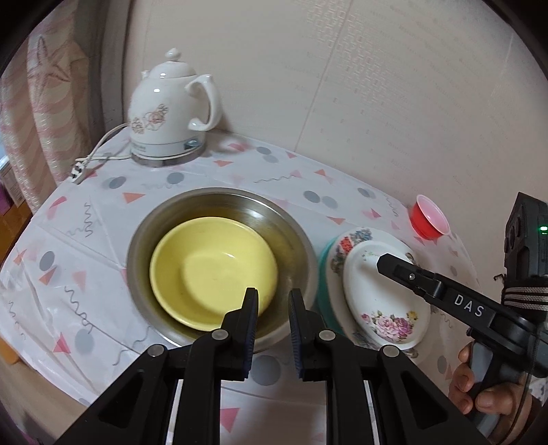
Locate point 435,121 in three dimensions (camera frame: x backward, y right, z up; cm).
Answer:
(-31.2, 36.9, 26.7)

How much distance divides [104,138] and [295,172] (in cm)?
37.5

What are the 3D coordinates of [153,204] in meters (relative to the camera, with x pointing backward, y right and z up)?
(-0.254, -0.164, 0.047)

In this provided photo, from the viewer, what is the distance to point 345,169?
1.514 ft

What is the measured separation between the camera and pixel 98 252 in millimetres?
189

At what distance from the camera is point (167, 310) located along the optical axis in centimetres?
14.5

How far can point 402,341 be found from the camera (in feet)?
0.642

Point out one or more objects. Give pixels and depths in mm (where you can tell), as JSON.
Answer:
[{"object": "round table", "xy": [69, 246]}, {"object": "patterned plate", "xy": [346, 240], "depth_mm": 258}, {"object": "yellow bowl", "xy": [212, 270], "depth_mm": 220}, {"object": "white floral plate", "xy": [384, 294], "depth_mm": 247}, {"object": "white kettle", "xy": [171, 113], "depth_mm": 247}, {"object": "steel bowl", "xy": [274, 219], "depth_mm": 232}]

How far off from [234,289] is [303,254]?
0.080 m

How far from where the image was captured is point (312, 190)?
14.41 inches

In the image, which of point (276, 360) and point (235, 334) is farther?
point (276, 360)

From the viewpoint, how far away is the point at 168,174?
0.297m

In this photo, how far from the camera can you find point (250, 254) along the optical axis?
0.720ft

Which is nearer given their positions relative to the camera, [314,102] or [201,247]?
[201,247]

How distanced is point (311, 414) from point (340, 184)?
398 mm

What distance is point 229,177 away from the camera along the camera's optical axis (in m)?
0.326

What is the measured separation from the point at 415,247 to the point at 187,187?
43.4 centimetres

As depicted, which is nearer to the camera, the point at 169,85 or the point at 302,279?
the point at 302,279
